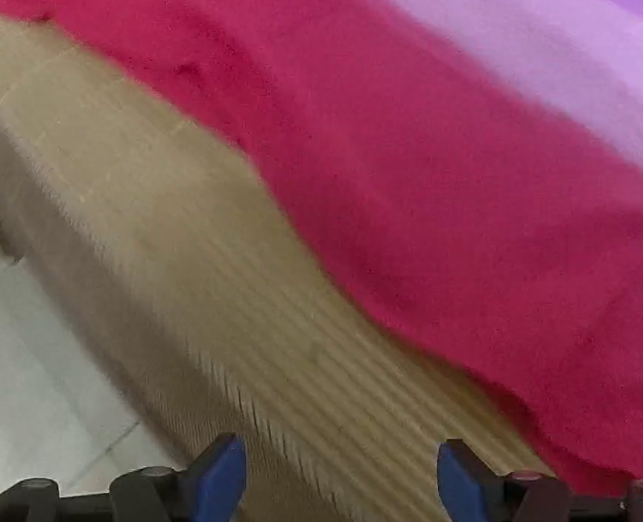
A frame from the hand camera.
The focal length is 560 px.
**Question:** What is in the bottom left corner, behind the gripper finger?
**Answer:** A pale tiled floor

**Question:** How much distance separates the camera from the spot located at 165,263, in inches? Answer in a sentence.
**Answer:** The spot located at 165,263 sits 10.0 inches from the camera.

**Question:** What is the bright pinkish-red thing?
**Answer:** A piece of fabric

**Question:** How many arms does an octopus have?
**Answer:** An octopus has eight arms.

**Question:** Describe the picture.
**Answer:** A pinkish-red and lilac cloth lies over a tan, ribbed fabric-covered surface above a pale tiled floor, with two dark gripper fingers with blue pads at the bottom.

